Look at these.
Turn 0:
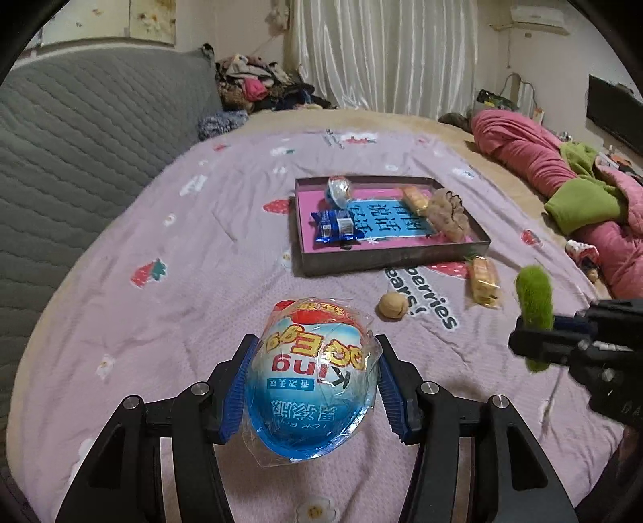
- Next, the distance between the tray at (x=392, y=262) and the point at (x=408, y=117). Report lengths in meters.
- Just about 1.487m.
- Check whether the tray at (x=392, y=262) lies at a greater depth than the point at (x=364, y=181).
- no
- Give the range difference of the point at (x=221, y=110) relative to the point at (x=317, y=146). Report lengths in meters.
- Roughly 0.649m farther from the camera.
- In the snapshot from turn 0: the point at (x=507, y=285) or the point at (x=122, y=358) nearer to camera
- Going with the point at (x=122, y=358).
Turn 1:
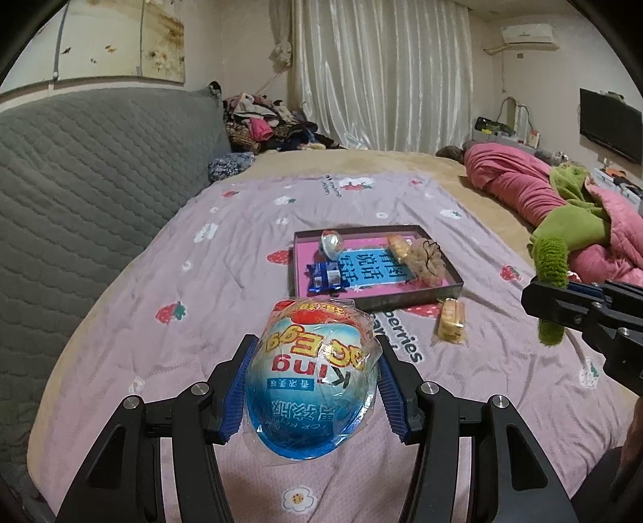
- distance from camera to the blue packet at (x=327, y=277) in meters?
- It's 0.437m away.
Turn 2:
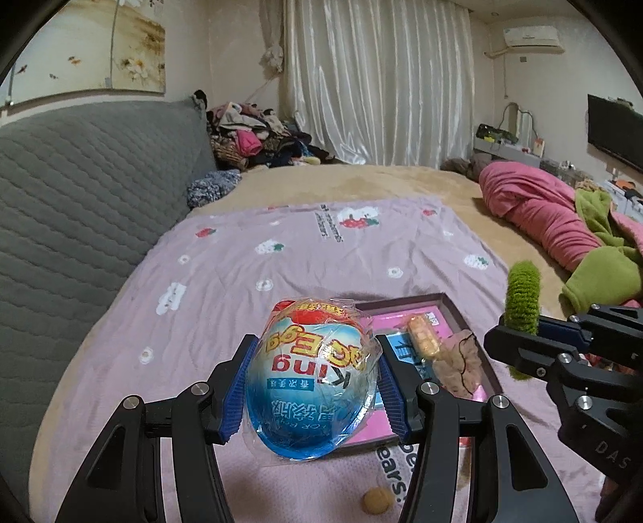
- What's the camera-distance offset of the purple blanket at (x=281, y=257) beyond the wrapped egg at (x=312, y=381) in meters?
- About 0.503m.
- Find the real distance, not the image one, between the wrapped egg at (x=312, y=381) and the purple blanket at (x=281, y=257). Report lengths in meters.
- Best guess: 0.515m.
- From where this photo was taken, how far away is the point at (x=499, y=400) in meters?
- Estimated at 0.061m.
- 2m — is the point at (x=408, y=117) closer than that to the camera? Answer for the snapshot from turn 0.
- yes
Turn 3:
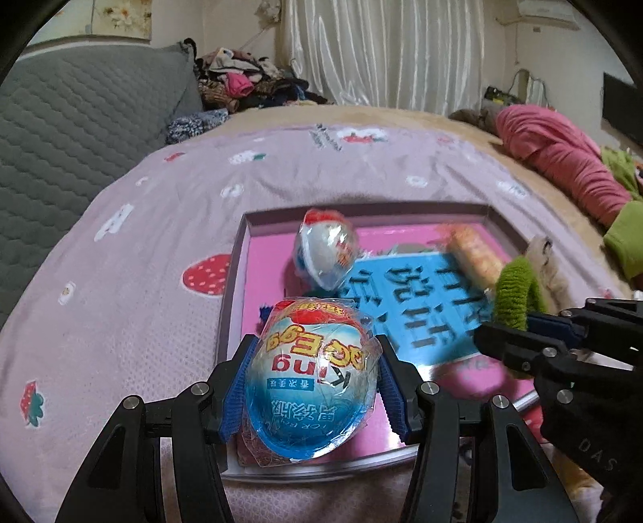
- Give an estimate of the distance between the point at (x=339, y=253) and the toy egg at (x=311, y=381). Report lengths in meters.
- About 0.120m apart.
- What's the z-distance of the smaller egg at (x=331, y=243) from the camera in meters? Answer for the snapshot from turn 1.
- I'd say 0.495m.
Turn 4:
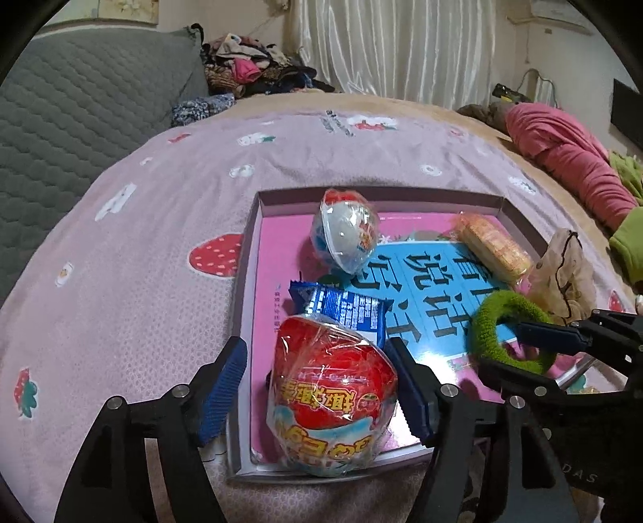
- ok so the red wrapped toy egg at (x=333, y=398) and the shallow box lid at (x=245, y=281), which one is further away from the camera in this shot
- The shallow box lid lies farther out.
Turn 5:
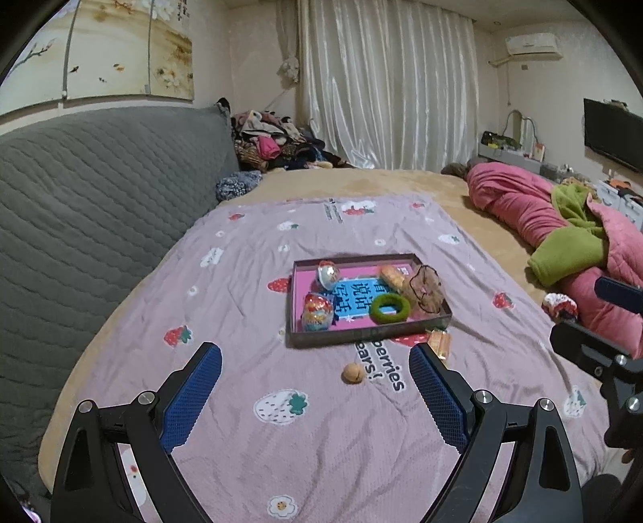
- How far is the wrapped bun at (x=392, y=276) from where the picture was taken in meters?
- The camera is 0.537m from the wrapped bun at (x=392, y=276).
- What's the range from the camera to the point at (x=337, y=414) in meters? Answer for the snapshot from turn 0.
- Somewhere near 0.073m.
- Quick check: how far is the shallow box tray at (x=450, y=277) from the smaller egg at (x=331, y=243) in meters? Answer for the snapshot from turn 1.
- Approximately 0.251m.
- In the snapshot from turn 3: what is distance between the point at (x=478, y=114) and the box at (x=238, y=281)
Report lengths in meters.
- About 1.692m apart.
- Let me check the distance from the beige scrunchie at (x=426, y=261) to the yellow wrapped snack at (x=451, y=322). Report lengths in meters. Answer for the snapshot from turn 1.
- I get 0.135m.
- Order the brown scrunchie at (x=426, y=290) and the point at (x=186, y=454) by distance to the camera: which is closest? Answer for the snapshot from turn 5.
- That would be the point at (x=186, y=454).
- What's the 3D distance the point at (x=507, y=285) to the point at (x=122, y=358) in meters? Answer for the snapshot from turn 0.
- About 0.520m apart.
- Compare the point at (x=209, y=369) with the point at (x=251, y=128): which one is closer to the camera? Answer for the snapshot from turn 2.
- The point at (x=209, y=369) is closer.
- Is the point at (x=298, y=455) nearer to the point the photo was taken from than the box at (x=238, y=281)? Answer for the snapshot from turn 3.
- yes
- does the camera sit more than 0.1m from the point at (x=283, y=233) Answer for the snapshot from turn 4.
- yes
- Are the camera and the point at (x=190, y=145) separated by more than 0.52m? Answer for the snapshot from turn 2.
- yes
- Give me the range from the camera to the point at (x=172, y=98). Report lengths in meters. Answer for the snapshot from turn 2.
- I'd estimate 1.153m.
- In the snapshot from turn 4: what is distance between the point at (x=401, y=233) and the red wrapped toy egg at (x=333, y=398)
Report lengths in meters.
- It's about 0.189m.
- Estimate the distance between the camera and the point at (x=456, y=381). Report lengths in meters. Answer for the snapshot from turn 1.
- The depth is 0.270m.
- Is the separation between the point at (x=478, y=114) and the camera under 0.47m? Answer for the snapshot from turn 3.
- no
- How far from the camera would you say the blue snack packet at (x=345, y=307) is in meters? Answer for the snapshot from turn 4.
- Looks like 0.144m.
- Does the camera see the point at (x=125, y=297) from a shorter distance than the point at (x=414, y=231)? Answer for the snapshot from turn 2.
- yes
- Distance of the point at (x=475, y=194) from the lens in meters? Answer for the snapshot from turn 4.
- About 0.243m.
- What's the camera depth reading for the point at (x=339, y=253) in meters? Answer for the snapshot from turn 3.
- 0.181m or so.
